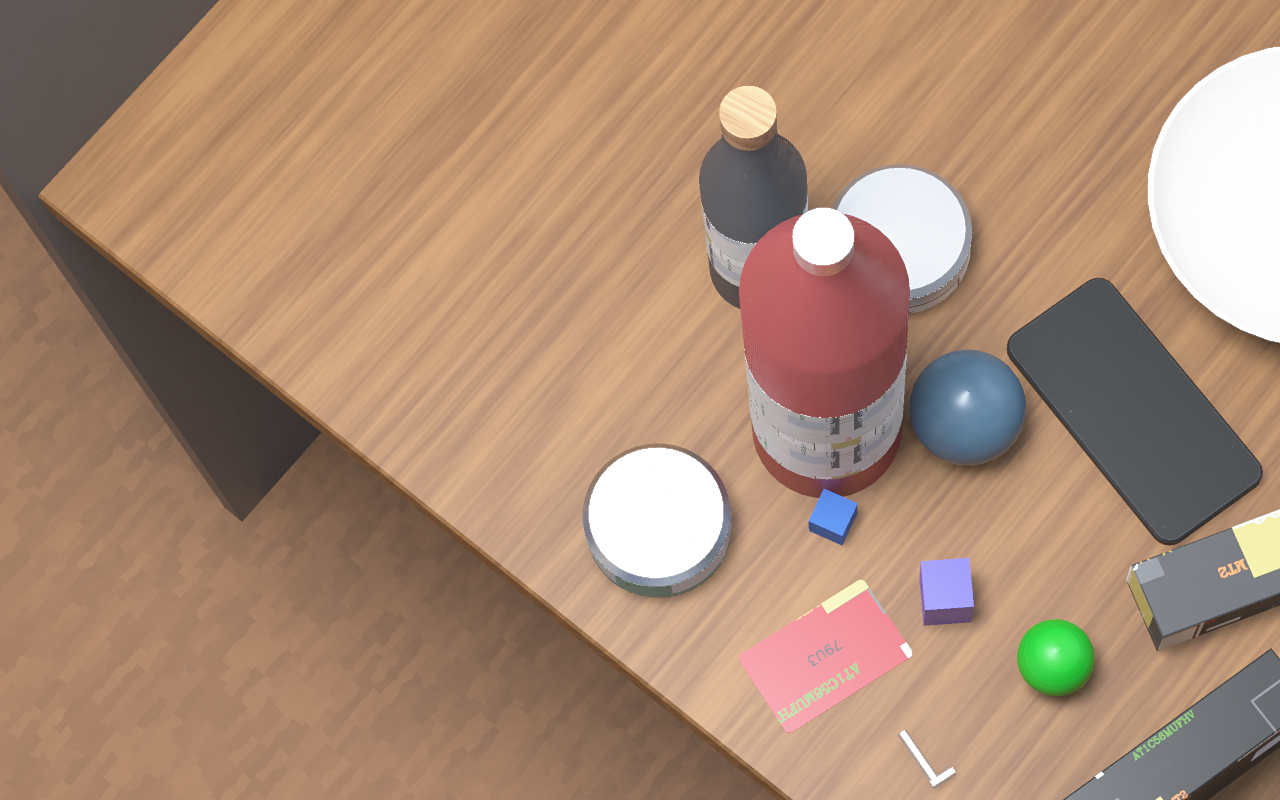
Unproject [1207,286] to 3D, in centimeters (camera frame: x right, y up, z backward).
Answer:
(33.0, 6.6, -179.5)

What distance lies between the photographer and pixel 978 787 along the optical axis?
1740 mm

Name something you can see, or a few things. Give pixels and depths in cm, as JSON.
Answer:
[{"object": "bottle", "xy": [747, 185], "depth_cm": 167.6}]

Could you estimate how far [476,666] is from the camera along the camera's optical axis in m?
2.51

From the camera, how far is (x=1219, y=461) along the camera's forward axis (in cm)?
178.1

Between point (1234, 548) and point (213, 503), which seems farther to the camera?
point (213, 503)

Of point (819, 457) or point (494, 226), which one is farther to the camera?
point (494, 226)

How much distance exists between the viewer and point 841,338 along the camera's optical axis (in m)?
1.56

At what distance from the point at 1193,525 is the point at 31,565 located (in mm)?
1142

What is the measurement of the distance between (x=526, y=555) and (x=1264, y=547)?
1.384ft

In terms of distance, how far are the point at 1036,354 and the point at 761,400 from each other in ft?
0.70

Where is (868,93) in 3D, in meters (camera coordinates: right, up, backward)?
(0.139, 0.186, -1.874)

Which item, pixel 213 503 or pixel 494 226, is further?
pixel 213 503

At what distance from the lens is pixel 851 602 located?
177.6 cm

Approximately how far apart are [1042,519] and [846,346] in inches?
10.70

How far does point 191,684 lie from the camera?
2.52 m

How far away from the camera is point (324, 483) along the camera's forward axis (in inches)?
101.03

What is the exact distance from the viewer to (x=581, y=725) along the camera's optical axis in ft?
8.17
